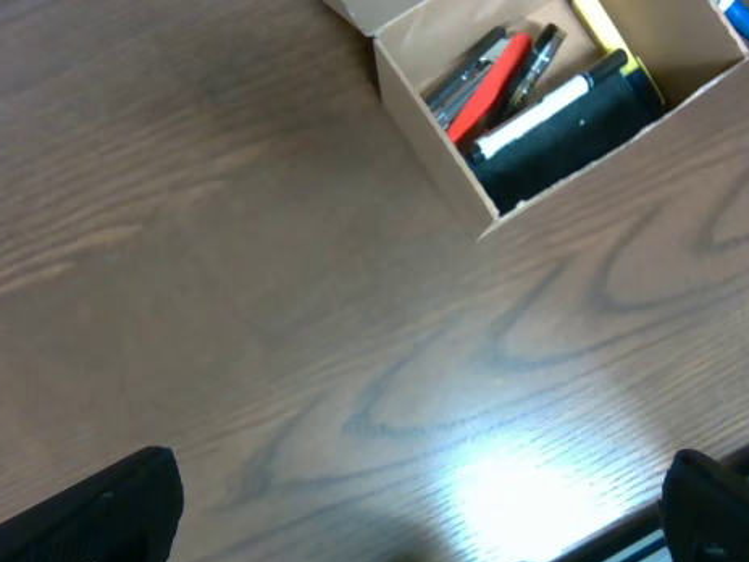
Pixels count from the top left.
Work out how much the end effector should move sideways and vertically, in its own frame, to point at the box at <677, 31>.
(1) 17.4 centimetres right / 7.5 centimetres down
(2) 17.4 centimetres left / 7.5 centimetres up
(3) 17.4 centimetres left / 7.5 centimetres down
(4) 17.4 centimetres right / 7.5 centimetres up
(4) 17.4 centimetres right / 7.5 centimetres up
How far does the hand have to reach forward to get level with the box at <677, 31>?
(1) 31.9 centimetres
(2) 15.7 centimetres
(1) 31.9 centimetres
